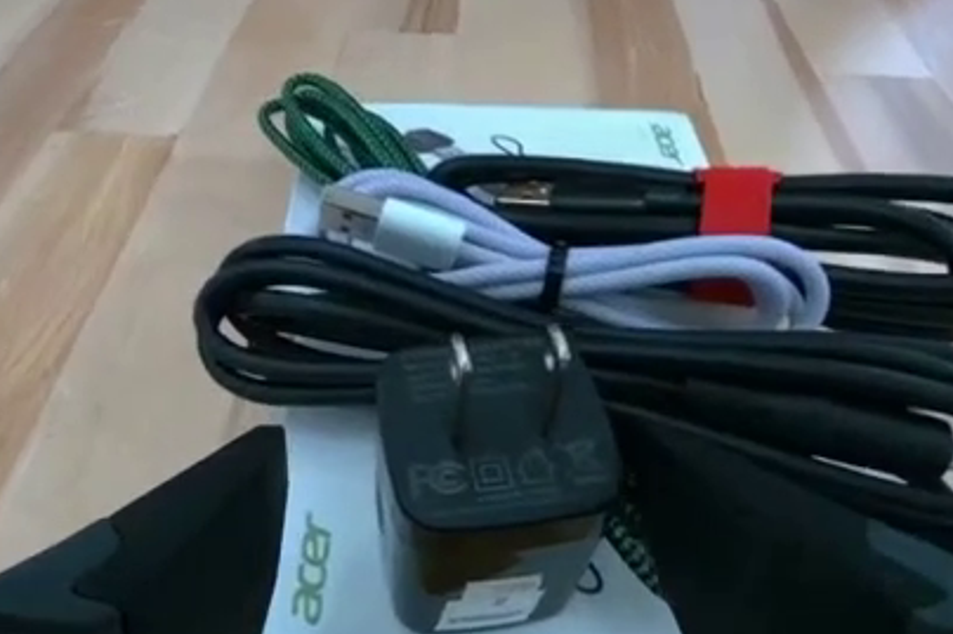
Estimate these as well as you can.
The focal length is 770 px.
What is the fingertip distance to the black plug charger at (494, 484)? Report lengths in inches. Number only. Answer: 0.3
